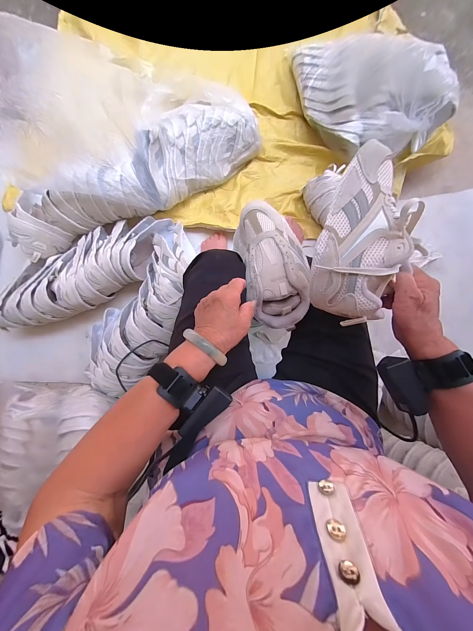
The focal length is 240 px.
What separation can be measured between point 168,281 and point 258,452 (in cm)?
53.1

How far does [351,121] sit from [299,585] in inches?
42.10

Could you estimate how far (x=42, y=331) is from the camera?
0.75 m

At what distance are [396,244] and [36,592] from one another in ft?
1.33

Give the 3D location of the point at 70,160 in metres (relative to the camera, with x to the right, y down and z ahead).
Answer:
(-0.436, -0.407, 0.630)

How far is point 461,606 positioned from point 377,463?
3.68 inches

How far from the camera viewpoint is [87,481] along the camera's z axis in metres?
0.22

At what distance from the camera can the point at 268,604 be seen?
14.0cm

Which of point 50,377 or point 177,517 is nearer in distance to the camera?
point 177,517

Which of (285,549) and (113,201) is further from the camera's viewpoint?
(113,201)

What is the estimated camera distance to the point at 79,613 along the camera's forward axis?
129mm

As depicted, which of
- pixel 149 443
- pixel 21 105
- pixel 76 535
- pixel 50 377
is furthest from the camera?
pixel 50 377

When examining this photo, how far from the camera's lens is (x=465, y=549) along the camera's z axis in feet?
0.58

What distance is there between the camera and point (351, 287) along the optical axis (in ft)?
0.91

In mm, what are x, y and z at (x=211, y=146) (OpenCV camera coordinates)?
(-81, -540, 772)

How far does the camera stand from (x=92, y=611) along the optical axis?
0.432ft

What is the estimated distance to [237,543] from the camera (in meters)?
0.17

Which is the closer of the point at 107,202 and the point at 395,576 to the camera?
the point at 395,576

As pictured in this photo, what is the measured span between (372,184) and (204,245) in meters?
0.58

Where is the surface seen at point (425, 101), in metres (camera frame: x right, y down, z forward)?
(0.557, -0.632, 0.719)

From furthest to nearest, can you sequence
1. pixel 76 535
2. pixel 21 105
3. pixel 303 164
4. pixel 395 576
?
pixel 303 164 → pixel 21 105 → pixel 76 535 → pixel 395 576

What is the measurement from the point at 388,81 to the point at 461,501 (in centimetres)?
106.7

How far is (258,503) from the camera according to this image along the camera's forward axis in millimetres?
192
